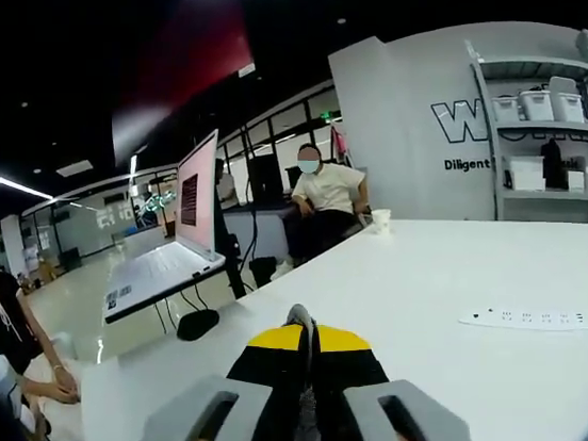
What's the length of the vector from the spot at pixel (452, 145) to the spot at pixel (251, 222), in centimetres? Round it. 227
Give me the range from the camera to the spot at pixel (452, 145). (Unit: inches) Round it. 72
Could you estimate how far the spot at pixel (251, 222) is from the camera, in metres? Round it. 2.31
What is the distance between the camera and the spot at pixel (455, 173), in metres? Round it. 1.88
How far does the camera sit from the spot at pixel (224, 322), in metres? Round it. 0.41
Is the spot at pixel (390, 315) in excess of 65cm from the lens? No
